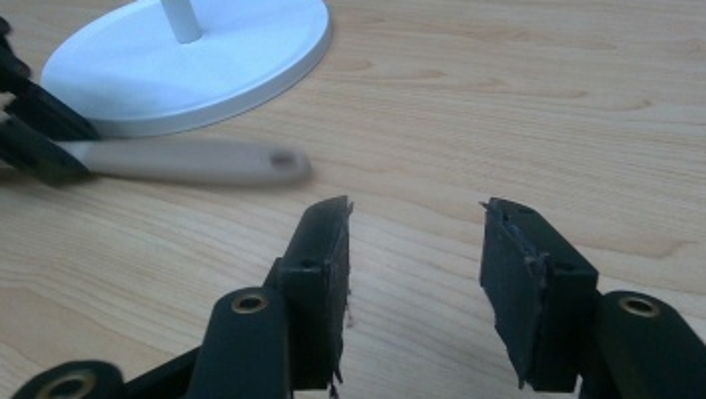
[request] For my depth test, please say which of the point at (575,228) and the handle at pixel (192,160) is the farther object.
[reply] the handle at pixel (192,160)
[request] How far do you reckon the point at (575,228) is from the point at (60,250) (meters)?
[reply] approx. 0.24 m
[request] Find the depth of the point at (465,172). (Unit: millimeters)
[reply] approx. 211 mm
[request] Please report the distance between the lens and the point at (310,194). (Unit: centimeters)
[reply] approx. 21 cm
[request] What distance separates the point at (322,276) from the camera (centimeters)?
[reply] approx. 8 cm
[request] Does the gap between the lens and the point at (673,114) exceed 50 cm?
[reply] no
